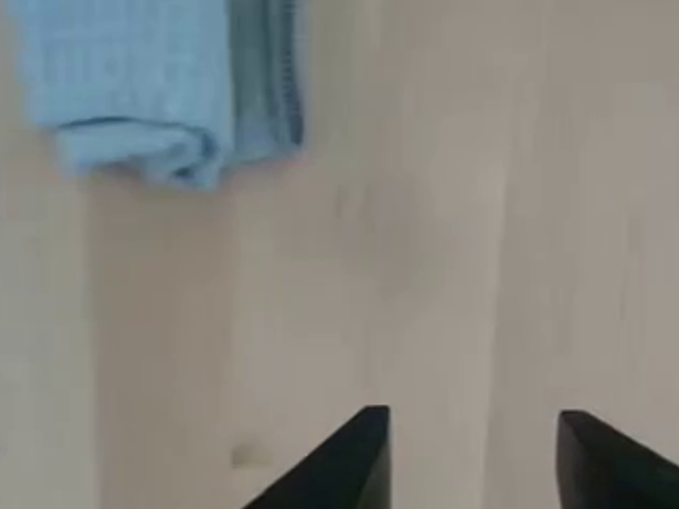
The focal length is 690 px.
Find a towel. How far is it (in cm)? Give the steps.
Position in the image: (151, 24)
Opposite edges: (20, 67), (298, 67)
Span in pixels = 298 − 20 = 278 px
Physical span ≈ 8.6 cm
Distance from the camera = focal length × physical span / span in pixels = 690 × 8.6 / 278 = 21.3 cm
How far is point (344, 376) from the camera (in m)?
0.249
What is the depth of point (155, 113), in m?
0.223
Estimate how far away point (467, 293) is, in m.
0.247
